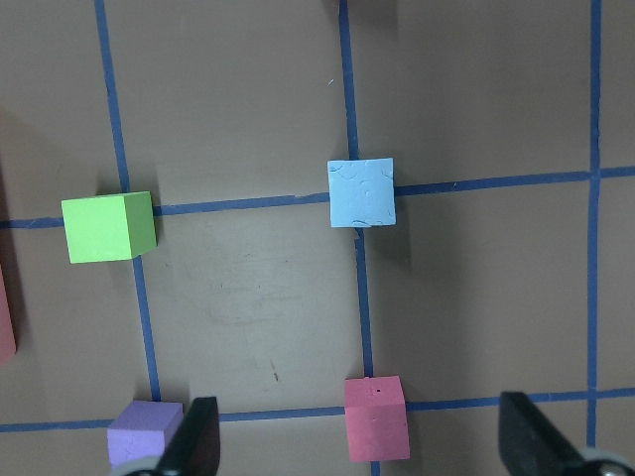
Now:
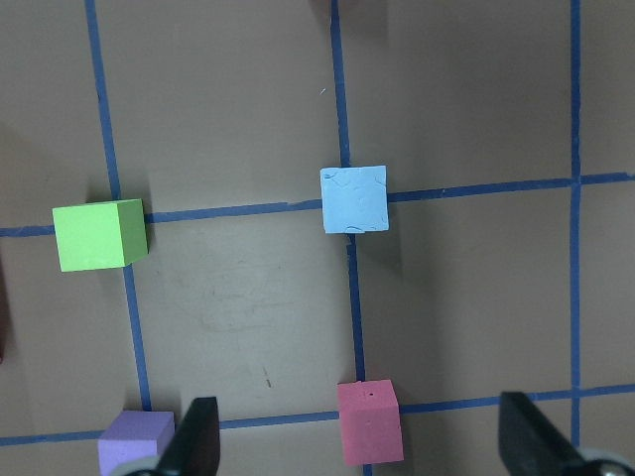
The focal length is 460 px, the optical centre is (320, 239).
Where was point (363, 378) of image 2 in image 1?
[371, 374]
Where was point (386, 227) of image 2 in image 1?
[393, 221]
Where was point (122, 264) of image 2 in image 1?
[129, 256]
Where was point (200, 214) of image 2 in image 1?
[208, 207]
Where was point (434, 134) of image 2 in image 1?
[445, 125]
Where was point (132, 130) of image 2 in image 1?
[140, 123]
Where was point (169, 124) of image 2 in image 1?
[176, 117]
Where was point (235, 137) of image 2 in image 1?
[242, 129]
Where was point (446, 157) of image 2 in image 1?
[458, 149]
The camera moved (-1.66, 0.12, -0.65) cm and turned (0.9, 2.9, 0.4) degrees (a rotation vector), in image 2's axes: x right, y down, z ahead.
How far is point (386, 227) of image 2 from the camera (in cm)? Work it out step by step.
Match in image 1: (393, 221)
Lens distortion: small
Corrected for the turn = (393, 221) rotated by (-0.9, -2.9, -0.4) degrees = (369, 228)
Parallax in x = 369 - 386 = -17 px
Pixels from centre = 369 - 320 = 49 px
Depth = (focal length * move right - pixels from centre * move ahead) / parallax = (460 * (-1.66) - 49 * (-0.65)) / (-17) = (-763.6 - (-31.85)) / (-17) = -731.75 / (-17) = 43.0 cm
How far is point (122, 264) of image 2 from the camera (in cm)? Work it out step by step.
Match in image 1: (129, 256)
Lens distortion: small
Corrected for the turn = (129, 256) rotated by (-0.9, -2.9, -0.4) degrees = (101, 265)
Parallax in x = 101 - 122 = -21 px
Pixels from centre = 101 - 320 = -219 px
Depth = (focal length * move right - pixels from centre * move ahead) / parallax = (460 * (-1.66) - (-219) * (-0.65)) / (-21) = (-763.6 - 142.35) / (-21) = -905.95 / (-21) = 43.1 cm
